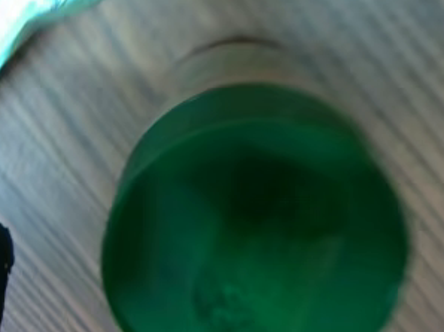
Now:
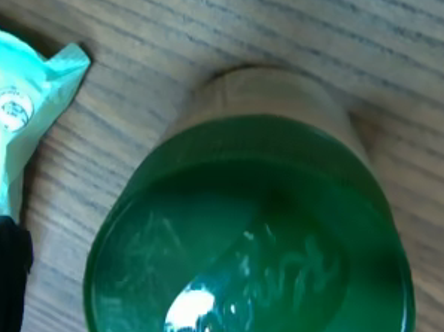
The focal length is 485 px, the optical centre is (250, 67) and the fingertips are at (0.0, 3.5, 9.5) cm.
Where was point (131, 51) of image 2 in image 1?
out of view
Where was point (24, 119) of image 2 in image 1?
[53, 4]
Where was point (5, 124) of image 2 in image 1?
out of view
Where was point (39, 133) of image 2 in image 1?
[52, 21]
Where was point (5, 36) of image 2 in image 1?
out of view
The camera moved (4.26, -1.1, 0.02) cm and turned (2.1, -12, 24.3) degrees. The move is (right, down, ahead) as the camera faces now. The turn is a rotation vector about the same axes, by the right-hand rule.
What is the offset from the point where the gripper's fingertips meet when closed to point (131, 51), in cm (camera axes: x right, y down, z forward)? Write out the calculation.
Match in image 1: out of view, so can't triangulate
Estimated depth ≈ 17.2 cm
Right of the camera = (x - centre x) · depth / focal length = (131 - 250) · 17.2 / 485 = -4.2 cm
Down from the camera = (y - centre y) · depth / focal length = (51 - 67) · 17.2 / 485 = -0.6 cm
From the fingertips = (right, down, depth) - fingertips = (-4.2, -0.6, 17.2) - (0.0, 3.5, 9.5) = (-4.2, -4.1, 7.7) cm
Between the fingers? no
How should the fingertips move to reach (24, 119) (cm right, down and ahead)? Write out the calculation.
Match in image 1: (53, 4)
Lens distortion: small
Corrected for the turn = (53, 4) rotated by (-2.1, 12, -24.3) degrees = (157, 86)
Disparity in x = 157 - 24 = 133 px
Pixels from centre = 157 - 250 = -93 px
Depth = (focal length · move right - pixels from centre · move ahead) / disparity = (485 · 4.26 - (-93) · 0.02) / 133 = (2066.1 - (-1.86)) / 133 = 2067.96 / 133 = 15.5 cm
Right of the camera = (x - centre x) · depth / focal length = (24 - 250) · 15.5 / 485 = -7.2 cm
Down from the camera = (y - centre y) · depth / focal length = (119 - 67) · 15.5 / 485 = 1.7 cm
From the fingertips = (right, down, depth) - fingertips = (-7.2, 1.7, 15.5) - (0.0, 3.5, 9.5) = (-7.2, -1.8, 6.0) cm
Between the fingers? no
